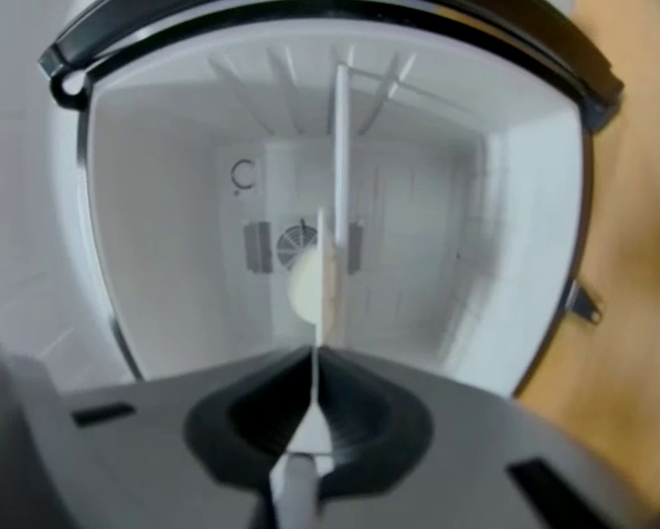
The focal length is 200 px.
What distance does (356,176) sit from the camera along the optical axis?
0.278 m

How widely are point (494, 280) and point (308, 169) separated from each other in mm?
290

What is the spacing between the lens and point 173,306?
0.185m

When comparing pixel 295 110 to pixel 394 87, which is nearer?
pixel 394 87

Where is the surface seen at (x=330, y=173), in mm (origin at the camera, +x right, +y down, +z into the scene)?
(1, -132, 277)

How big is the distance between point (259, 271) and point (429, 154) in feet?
1.074

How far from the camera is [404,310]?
35.1 cm

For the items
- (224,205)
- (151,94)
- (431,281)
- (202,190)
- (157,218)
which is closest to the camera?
(151,94)

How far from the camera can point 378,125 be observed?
20.2cm

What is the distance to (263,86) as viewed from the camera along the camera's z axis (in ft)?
0.379

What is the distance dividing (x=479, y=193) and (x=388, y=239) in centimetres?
14.5

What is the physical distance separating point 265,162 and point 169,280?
0.676ft

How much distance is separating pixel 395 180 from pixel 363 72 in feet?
0.629

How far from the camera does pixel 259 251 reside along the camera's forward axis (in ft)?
1.018

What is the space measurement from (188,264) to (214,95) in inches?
7.33

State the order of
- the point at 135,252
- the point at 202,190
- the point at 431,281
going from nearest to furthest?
the point at 135,252
the point at 202,190
the point at 431,281

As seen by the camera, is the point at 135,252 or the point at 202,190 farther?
the point at 202,190

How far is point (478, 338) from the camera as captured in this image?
23.7 centimetres

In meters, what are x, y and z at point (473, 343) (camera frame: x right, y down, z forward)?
(0.201, 0.112, 0.246)

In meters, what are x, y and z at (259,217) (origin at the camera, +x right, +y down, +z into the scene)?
(-0.109, -0.072, 0.293)

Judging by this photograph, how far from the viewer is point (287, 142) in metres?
0.258

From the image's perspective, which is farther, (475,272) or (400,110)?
(475,272)

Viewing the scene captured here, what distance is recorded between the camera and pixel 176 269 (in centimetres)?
19.0
